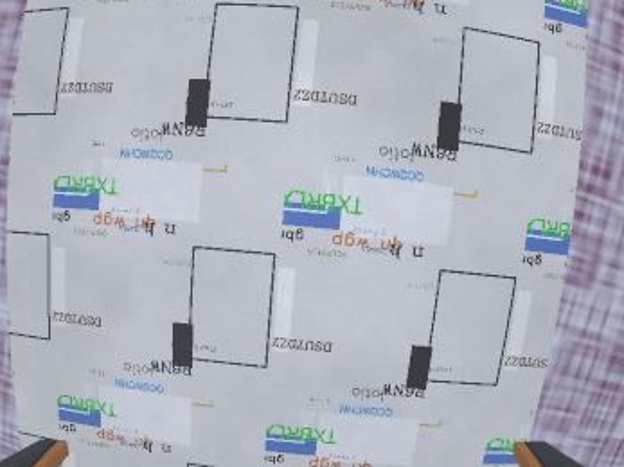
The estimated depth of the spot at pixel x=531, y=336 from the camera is 17.9 cm.
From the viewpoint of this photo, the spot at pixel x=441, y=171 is 17.4 cm away.
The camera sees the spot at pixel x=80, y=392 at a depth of 18.5 cm.
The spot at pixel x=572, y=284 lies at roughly 17.7 cm from the camera.
